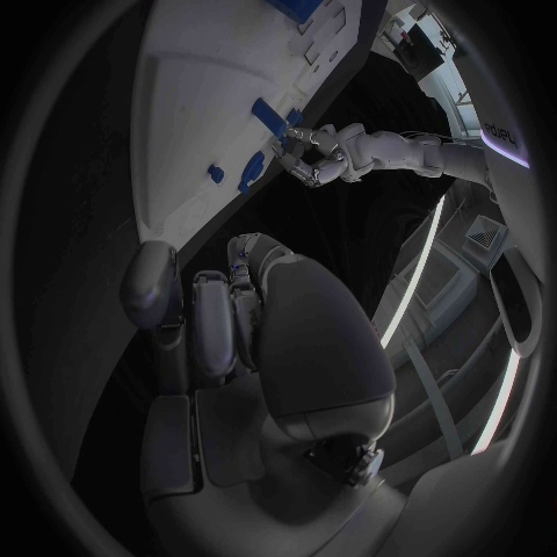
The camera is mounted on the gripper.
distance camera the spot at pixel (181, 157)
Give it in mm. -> 87 millimetres.
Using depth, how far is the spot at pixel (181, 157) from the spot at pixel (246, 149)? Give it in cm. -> 14.3 centimetres.
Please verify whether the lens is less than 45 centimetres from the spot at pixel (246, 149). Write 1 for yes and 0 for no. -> 1
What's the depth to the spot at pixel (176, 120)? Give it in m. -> 0.061 metres.
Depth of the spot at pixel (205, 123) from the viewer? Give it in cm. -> 8.5 centimetres.
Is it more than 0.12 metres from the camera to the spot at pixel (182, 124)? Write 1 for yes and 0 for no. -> 0
